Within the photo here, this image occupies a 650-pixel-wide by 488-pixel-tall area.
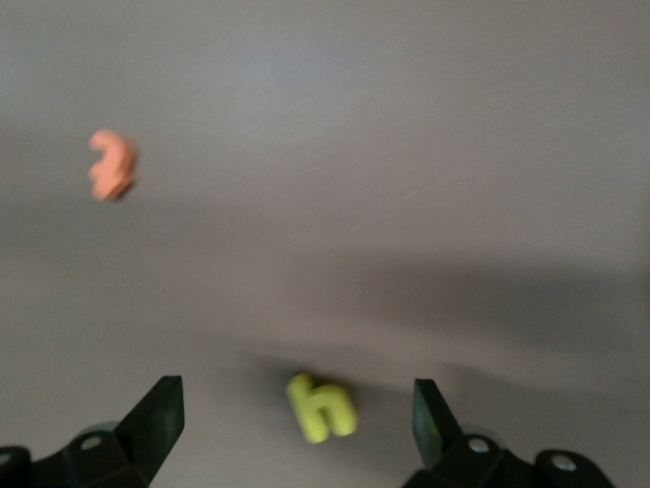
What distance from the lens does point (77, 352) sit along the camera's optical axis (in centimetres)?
22.0

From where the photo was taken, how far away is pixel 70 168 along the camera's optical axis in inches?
8.03

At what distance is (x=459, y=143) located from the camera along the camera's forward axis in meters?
0.168

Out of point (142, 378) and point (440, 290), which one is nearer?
point (440, 290)

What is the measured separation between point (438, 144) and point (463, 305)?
0.237 feet

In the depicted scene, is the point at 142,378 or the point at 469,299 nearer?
the point at 469,299

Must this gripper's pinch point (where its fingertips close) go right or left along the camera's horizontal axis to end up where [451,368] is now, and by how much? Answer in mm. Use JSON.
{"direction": "right", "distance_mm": 69}

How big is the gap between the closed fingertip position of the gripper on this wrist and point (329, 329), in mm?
35

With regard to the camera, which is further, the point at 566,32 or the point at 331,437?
the point at 331,437

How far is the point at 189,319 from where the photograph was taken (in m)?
0.204

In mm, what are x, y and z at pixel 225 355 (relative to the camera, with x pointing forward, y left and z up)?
(203, 53, -57)

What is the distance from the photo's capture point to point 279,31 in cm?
17.5

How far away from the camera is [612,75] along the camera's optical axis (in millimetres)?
154

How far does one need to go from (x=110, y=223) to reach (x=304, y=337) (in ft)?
0.385

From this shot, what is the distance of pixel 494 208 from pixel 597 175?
0.138 ft

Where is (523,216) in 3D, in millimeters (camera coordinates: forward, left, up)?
(167, -84, 13)

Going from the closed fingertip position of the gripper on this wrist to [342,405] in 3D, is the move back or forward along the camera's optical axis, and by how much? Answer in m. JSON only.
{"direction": "forward", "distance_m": 0.022}

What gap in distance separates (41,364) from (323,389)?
0.553 feet

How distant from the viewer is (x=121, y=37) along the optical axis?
0.189 metres

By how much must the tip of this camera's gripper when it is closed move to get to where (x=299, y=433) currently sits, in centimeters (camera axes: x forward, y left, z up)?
(3.8, 0.4, -3.7)

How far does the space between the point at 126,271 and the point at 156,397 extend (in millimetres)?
98

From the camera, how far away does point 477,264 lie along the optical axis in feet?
0.570

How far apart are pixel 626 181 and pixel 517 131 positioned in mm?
48

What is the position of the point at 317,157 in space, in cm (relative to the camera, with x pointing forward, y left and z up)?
(18.0, 0.5, 4.0)

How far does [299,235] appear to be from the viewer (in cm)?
18.7
